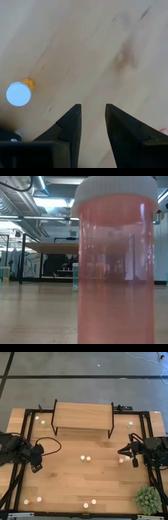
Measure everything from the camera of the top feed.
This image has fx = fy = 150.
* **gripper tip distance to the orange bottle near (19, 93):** 99mm
